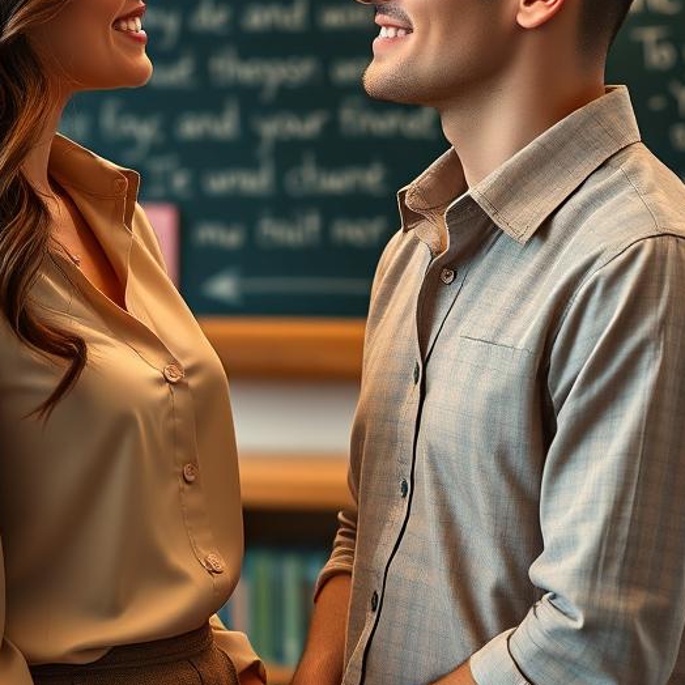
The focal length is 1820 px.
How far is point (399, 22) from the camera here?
1595mm

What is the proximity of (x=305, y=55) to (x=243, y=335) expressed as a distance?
53cm

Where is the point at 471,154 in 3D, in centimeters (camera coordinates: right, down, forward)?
(11, -17, 161)

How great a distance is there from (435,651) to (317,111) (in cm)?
197

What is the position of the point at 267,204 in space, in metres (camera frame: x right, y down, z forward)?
(-0.14, -0.26, 3.42)

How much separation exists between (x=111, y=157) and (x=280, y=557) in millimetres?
818

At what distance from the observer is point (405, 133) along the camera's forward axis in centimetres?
335

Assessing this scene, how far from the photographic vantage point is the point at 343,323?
3400mm

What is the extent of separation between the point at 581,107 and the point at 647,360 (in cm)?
30

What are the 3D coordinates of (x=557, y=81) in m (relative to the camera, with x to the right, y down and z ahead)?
(0.19, -0.23, 1.57)

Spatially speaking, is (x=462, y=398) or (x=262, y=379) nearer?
(x=462, y=398)

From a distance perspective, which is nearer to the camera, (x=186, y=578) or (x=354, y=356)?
(x=186, y=578)

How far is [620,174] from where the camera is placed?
1494mm

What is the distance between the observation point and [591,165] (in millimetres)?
1519

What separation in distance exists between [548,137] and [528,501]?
303 mm

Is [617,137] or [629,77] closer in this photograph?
[617,137]

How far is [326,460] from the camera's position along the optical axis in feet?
11.1

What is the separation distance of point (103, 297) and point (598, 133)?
17.4 inches

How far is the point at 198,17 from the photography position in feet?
11.1

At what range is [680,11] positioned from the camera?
326cm

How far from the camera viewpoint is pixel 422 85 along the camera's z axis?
62.4 inches
